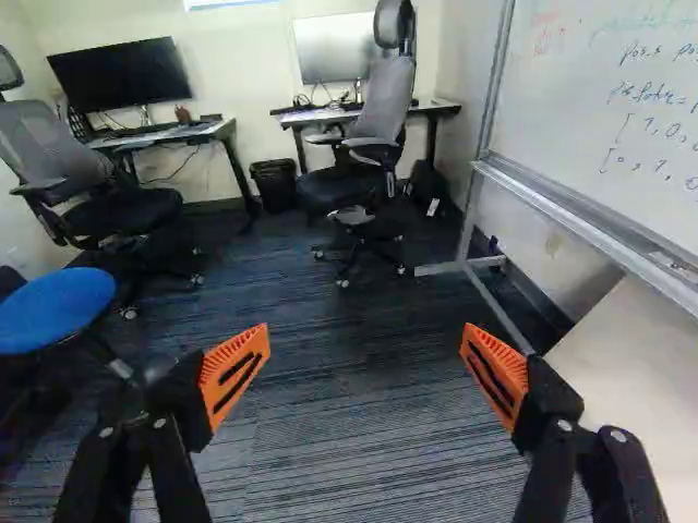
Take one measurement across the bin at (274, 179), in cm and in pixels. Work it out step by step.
Real size ≈ 44.3 cm
Edges: (271, 159), (279, 212)
Size in pixels = √((279 - 271)² + (212 - 159)²) = 54 px
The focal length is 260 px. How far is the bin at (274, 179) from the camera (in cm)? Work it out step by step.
Depth = focal length × real size / size in pixels = 260 × 44.3 / 54 = 213.3 cm
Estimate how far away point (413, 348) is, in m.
1.170
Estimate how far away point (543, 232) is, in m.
1.191
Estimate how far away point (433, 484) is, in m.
0.793
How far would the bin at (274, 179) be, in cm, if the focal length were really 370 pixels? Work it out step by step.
Depth = focal length × real size / size in pixels = 370 × 44.3 / 54 = 303.5 cm
